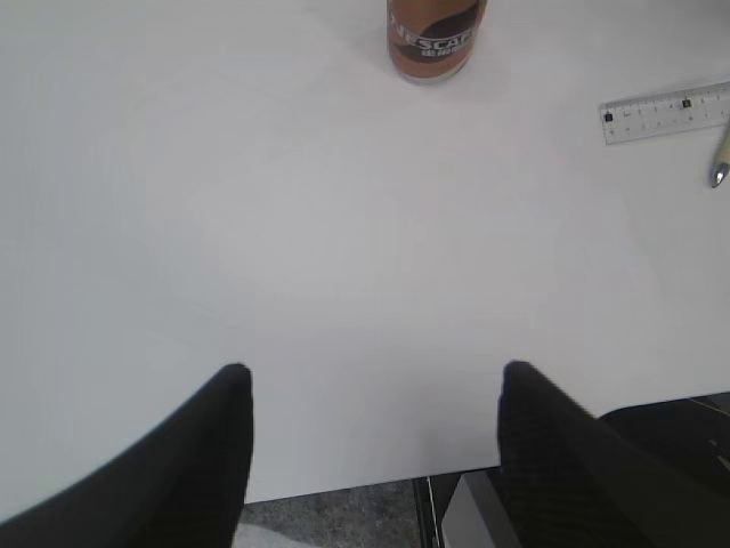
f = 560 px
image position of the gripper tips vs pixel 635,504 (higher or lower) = higher
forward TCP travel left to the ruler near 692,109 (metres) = 0.289
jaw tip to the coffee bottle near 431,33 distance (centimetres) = 25.4
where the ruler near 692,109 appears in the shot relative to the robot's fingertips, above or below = above
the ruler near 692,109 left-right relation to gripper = right
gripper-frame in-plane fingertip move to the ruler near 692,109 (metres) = 0.215 to the right, then 0.028 up
